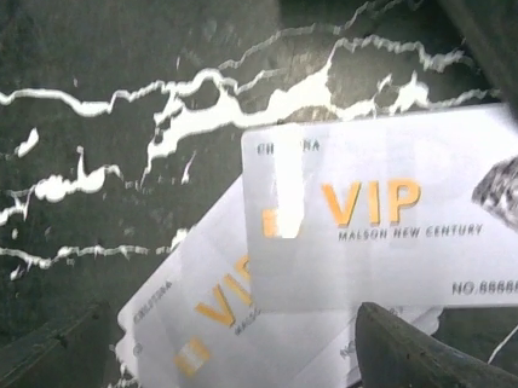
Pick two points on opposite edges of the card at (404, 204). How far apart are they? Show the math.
Physical size ≈ 5.3 cm
Edges: (401, 116), (408, 304)
Size in the image = √((408 − 401)² + (304 − 116)²) = 188 px
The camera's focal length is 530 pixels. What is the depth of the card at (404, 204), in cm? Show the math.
Distance from the camera = focal length × physical size / size in the image = 530 × 5.3 / 188 = 14.9 cm
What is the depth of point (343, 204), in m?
0.151
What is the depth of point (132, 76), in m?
0.178
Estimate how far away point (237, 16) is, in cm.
16.8
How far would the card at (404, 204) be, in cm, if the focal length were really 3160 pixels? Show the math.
Distance from the camera = focal length × physical size / size in the image = 3160 × 5.3 / 188 = 89.1 cm
